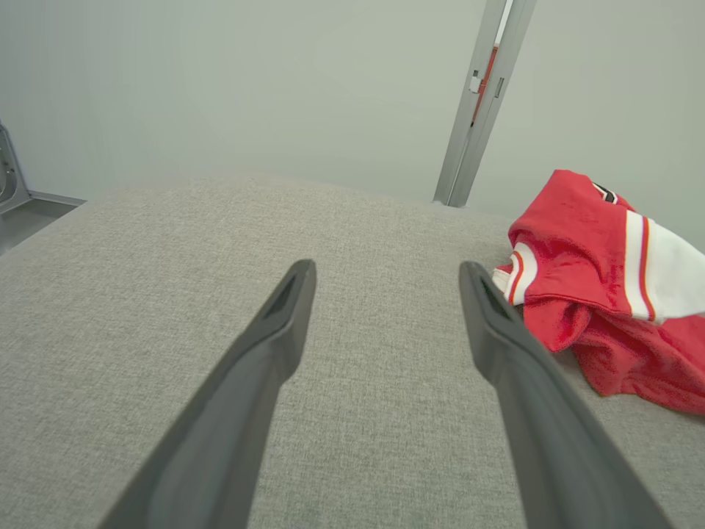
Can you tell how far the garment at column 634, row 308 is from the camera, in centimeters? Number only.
20

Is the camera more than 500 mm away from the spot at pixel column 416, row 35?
Yes

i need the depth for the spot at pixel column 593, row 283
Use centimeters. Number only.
22

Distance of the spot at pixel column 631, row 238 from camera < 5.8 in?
No

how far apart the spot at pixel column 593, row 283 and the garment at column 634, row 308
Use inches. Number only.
1

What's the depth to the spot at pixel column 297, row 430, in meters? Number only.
0.19

